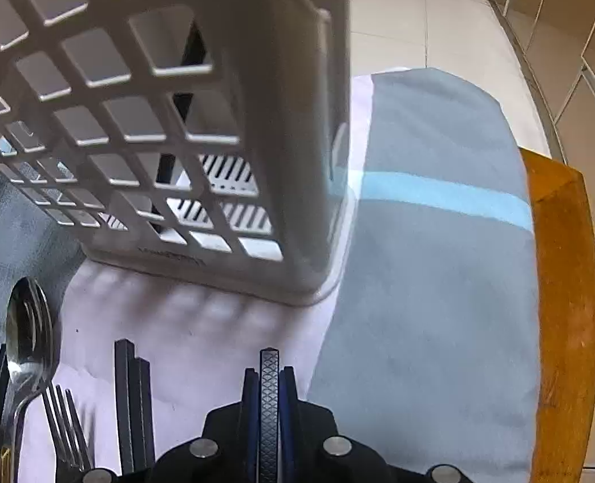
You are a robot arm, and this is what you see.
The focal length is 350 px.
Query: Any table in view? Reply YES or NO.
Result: YES
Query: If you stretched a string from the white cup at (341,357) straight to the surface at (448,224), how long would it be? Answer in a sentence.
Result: I can't tell, because I don't see any white cup.
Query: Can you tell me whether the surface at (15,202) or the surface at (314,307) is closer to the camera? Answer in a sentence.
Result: Between the surface at (15,202) and the surface at (314,307), the one closer to the camera is the surface at (314,307).
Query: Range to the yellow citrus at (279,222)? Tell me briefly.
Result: This photo doesn't show any yellow citrus.
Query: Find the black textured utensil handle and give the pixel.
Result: (268,434)
